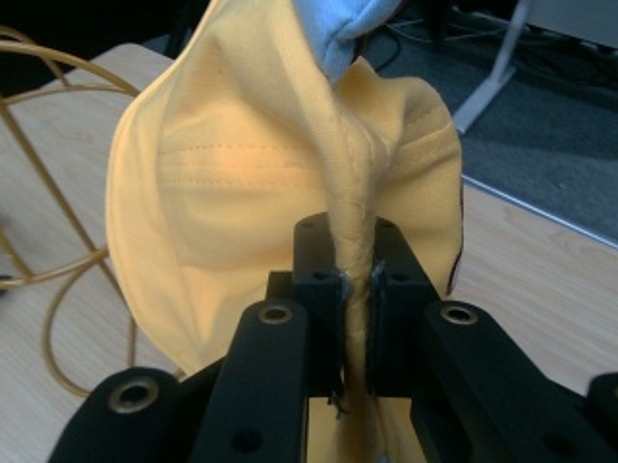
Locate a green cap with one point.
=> no green cap in view
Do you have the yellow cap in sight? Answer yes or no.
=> yes
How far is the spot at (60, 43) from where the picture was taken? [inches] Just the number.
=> 51.5
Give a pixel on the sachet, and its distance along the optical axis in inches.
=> no sachet in this image
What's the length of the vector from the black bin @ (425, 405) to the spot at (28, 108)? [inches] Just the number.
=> not in frame
